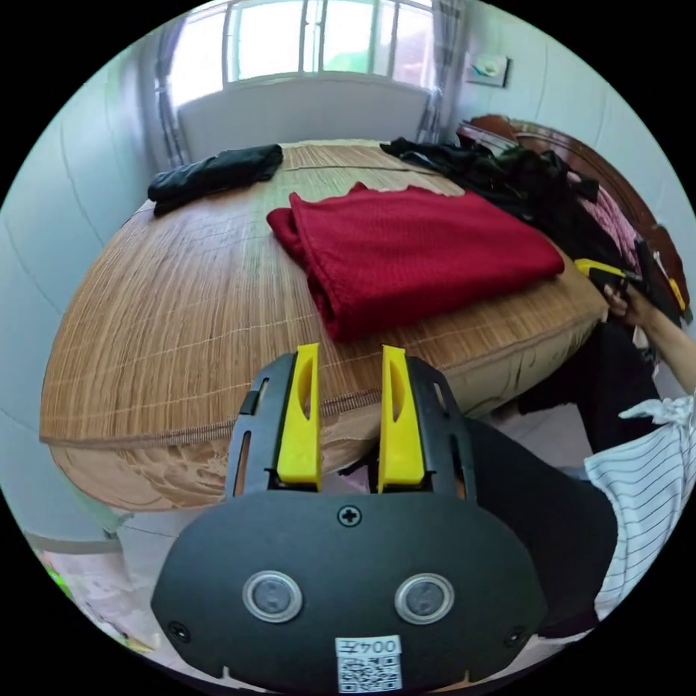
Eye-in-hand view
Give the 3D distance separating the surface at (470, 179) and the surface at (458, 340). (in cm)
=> 103.1
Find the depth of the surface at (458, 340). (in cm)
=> 27.4
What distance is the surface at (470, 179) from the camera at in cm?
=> 72.4
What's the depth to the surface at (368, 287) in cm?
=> 24.8
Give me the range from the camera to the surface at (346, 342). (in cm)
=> 26.7
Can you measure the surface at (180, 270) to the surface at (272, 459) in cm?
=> 47.4
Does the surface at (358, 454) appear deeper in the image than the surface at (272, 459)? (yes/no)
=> Yes.
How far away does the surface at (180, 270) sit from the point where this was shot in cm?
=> 34.3
